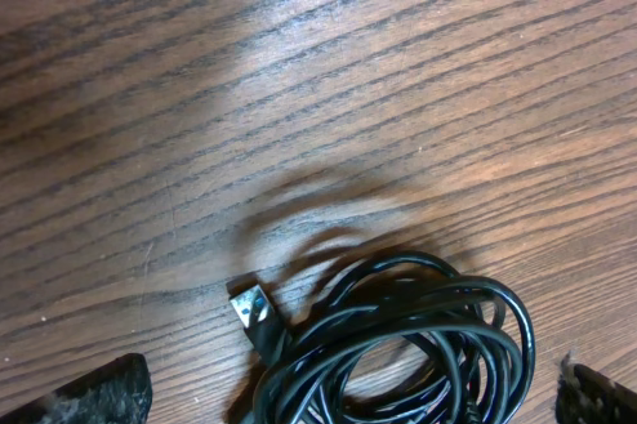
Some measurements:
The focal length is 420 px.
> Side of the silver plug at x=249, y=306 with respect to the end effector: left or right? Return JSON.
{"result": "left"}
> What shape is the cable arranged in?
It is wound into a rough ring of overlapping loops with an open middle.
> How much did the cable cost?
The photo doesn't show a price, so I can't tell what the cable cost.
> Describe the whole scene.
A bundled black cable with a metal-tipped plug lies on a brown wood-grain surface, casting soft shadows. Dark gripper tips show at the lower left and lower right edges, and the rest of the surface is mostly bare.
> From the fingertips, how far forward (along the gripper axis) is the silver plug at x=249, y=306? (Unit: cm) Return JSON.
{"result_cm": 5.1}
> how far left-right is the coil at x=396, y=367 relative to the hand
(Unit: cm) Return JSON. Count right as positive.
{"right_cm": 1.8}
